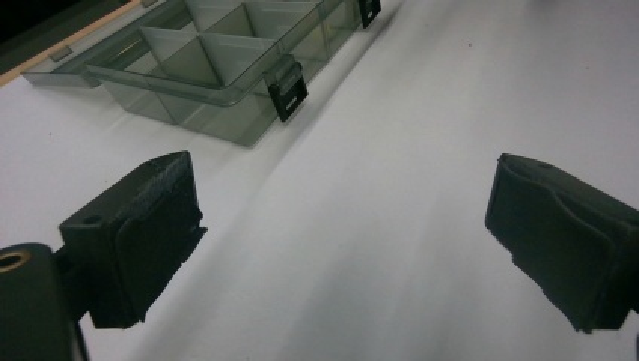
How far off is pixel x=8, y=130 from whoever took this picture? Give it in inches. 10.2 in
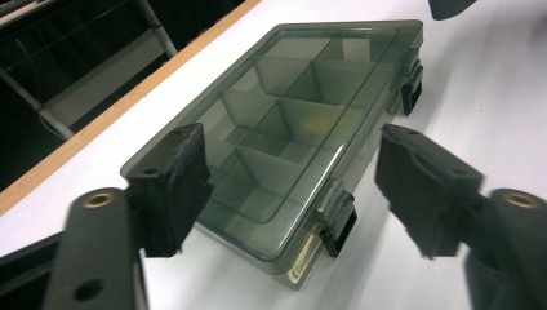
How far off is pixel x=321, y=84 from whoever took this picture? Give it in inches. 8.9 in
